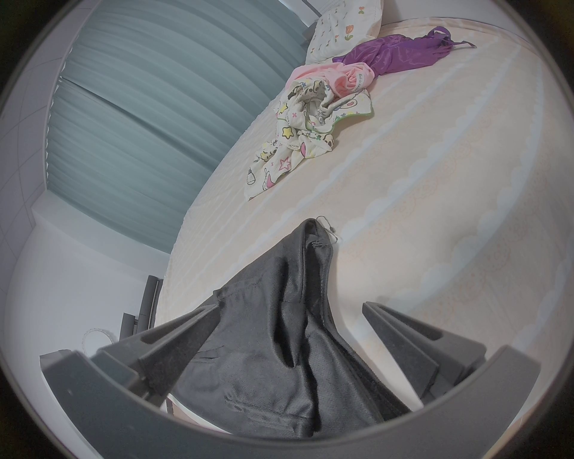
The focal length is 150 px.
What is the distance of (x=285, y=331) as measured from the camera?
0.359 ft

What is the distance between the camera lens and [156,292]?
172.7cm

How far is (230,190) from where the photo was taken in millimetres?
491

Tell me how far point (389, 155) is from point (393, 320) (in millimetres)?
157

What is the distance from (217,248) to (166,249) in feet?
8.216

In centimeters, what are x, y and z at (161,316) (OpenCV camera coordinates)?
(-65.5, 45.2, 61.1)

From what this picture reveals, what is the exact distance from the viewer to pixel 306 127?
22.1cm

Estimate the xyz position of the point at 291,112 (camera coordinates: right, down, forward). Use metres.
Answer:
(0.008, -0.185, 0.210)

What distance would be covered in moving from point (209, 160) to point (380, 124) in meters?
1.640

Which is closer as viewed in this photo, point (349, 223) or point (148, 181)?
point (349, 223)

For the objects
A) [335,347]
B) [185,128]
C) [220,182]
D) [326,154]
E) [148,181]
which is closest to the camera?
[335,347]

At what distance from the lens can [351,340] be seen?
9.8 centimetres

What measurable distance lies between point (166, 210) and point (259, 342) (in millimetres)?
2201

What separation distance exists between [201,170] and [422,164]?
5.856 ft

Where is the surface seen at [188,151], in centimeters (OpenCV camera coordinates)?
(-97.7, -77.3, 128.1)

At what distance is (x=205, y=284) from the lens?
0.330m

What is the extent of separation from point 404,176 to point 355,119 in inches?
5.72

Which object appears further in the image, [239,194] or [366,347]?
[239,194]

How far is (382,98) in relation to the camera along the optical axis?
0.573 feet

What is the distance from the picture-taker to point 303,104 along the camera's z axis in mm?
212

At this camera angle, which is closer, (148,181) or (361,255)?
(361,255)

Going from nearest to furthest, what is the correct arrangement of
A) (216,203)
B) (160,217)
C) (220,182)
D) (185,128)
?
(216,203) → (220,182) → (185,128) → (160,217)

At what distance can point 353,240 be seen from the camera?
135mm
